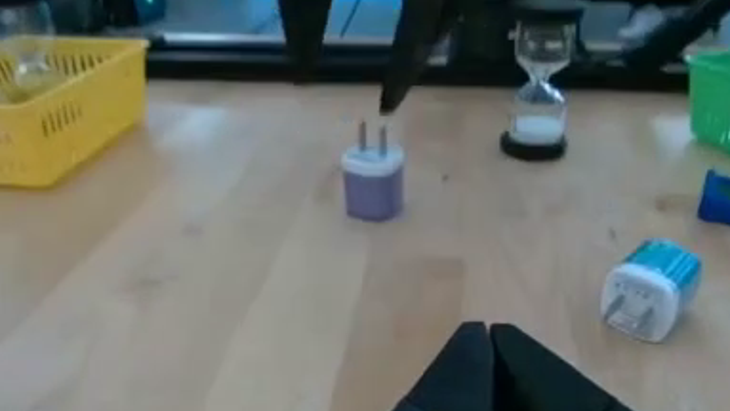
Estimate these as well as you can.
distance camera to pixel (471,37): 55.6 centimeters
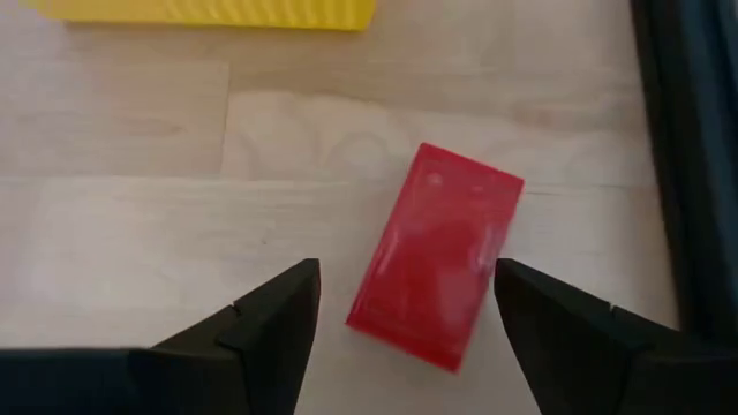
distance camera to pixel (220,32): 15.5 centimeters
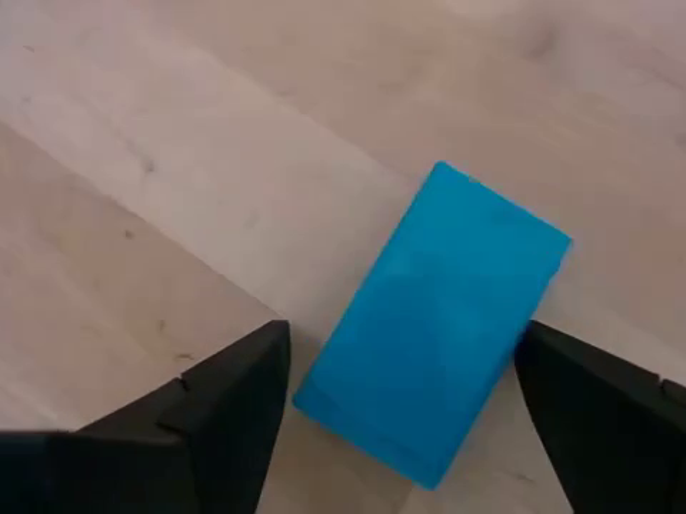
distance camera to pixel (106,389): 11.1 centimeters
